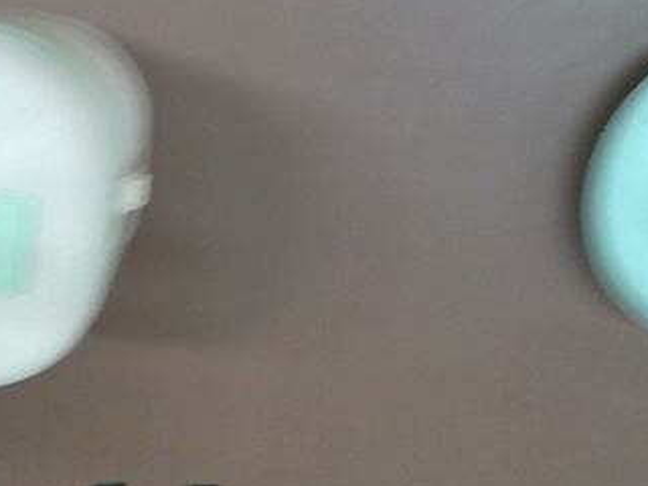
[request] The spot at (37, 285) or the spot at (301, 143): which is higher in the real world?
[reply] the spot at (37, 285)
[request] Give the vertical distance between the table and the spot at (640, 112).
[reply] approximately 1.7 centimetres
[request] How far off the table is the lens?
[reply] approximately 48.4 centimetres
